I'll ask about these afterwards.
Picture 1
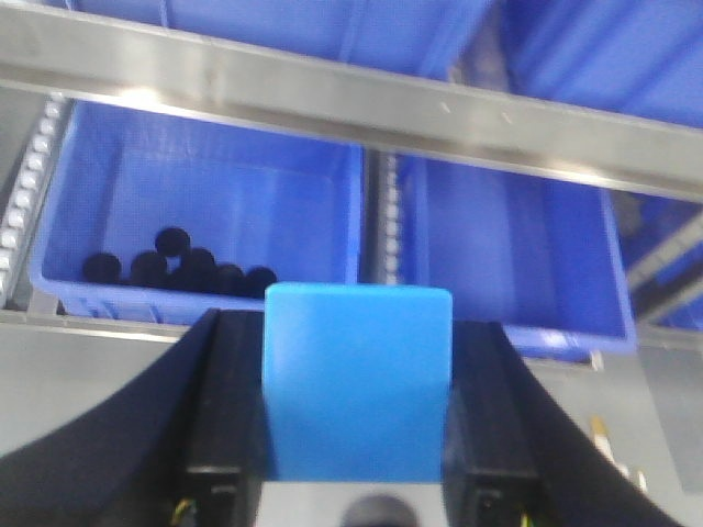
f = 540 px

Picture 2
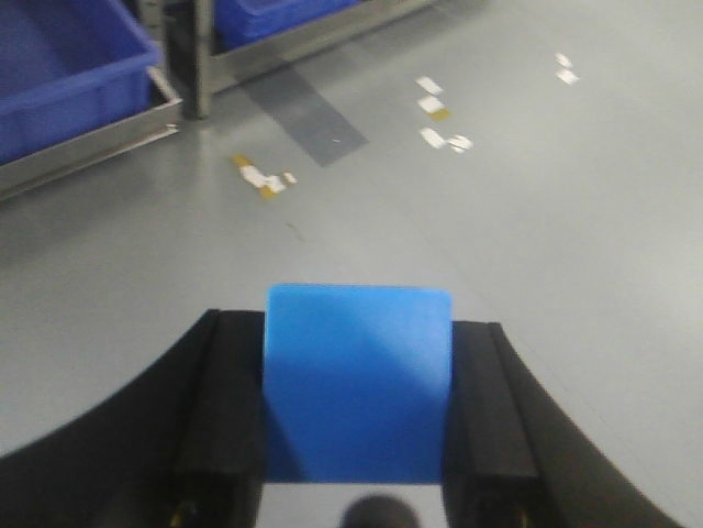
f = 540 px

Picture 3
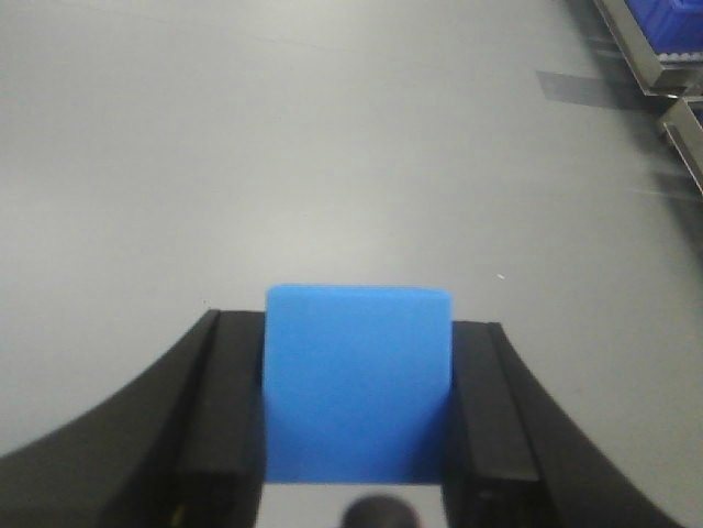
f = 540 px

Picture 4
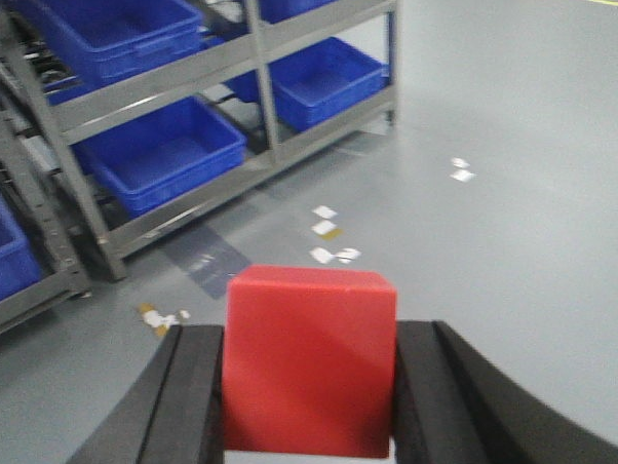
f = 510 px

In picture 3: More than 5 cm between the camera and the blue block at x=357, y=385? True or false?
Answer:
True
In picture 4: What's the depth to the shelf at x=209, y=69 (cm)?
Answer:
134.3 cm
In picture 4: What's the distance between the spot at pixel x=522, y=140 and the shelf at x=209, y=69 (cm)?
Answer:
119.2 cm
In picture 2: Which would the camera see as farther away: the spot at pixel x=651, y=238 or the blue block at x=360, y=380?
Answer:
The spot at pixel x=651, y=238
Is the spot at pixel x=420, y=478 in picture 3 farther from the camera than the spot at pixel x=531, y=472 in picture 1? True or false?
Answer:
True
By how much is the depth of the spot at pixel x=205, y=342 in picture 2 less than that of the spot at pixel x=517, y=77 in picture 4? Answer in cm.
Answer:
231.9 cm
